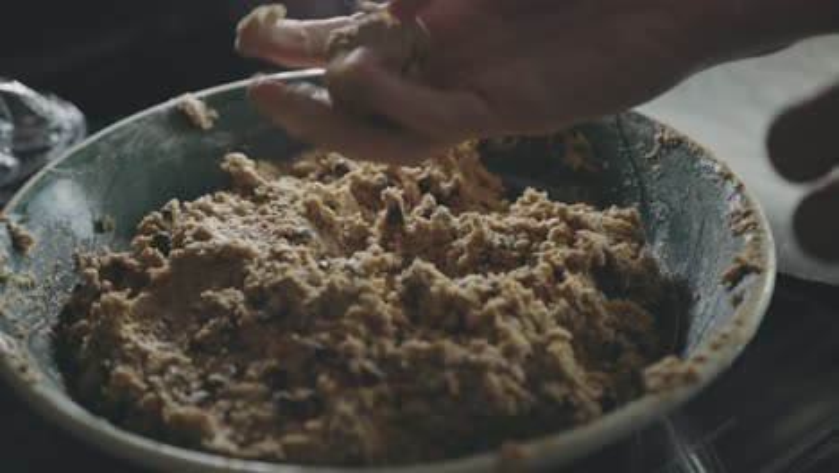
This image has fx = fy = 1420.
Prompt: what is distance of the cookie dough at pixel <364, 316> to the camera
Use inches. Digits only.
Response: 19.9

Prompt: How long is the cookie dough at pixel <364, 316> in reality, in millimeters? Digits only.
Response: 220

